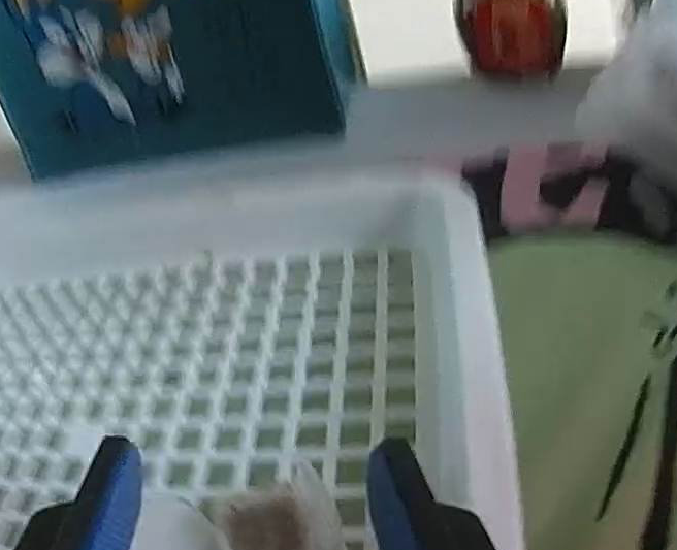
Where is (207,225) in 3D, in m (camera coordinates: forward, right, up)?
(0.307, -0.064, 0.025)

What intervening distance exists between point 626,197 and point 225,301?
0.207 meters

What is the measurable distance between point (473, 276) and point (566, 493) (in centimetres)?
8.5

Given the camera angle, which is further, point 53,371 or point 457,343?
point 53,371

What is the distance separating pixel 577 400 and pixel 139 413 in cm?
16.9

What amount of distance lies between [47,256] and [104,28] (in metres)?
0.180

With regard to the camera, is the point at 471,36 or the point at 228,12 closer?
the point at 228,12

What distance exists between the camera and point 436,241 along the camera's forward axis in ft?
0.882

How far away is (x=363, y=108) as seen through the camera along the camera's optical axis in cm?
44.2

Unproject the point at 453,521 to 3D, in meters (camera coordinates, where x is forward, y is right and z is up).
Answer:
(0.091, 0.018, -0.037)

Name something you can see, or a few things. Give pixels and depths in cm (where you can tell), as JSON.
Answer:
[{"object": "red-lidded jar", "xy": [511, 15], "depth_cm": 39.9}, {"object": "clear lid", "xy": [175, 537]}, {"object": "cake packet", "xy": [268, 526], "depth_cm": 17.2}]

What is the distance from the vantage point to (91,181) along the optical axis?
1.464ft

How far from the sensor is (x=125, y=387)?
0.254m

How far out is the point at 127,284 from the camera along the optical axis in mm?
308

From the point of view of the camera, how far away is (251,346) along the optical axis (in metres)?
0.259

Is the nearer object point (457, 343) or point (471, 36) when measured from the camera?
point (457, 343)

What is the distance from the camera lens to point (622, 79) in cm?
31.0

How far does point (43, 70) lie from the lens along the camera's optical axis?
41.3cm
